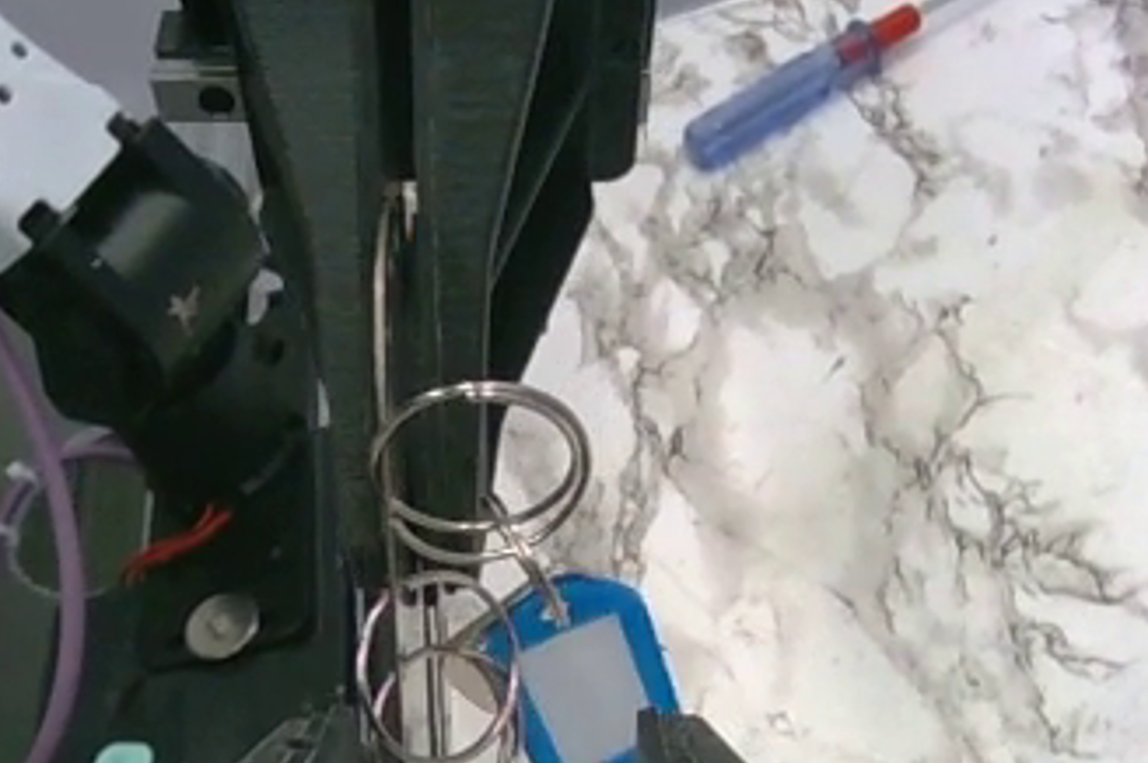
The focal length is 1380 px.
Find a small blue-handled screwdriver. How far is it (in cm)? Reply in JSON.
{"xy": [757, 113], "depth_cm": 60.6}
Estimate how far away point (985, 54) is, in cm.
60.2
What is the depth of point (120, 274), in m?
0.451
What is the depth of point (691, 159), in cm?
61.4
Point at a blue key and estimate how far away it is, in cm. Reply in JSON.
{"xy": [593, 666], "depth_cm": 18.2}
